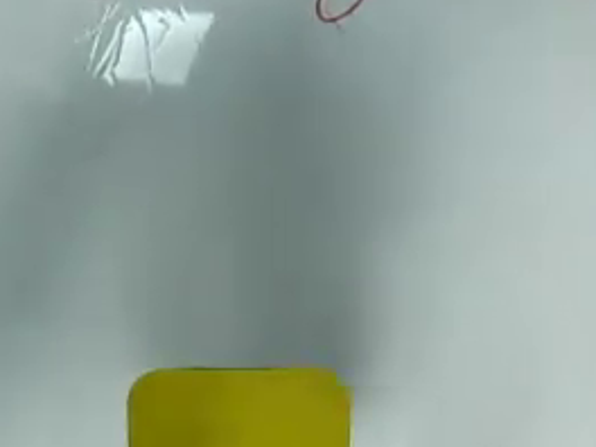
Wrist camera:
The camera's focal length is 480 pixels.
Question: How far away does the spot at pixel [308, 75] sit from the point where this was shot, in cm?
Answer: Approximately 23.8cm.

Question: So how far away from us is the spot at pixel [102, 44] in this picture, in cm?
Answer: Approximately 26.0cm.

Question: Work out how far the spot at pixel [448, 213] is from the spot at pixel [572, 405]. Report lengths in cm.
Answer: Approximately 10.2cm.

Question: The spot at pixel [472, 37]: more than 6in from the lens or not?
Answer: Yes.

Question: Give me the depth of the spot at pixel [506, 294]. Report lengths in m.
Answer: Approximately 0.193m.

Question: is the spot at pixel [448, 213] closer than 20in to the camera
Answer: Yes.

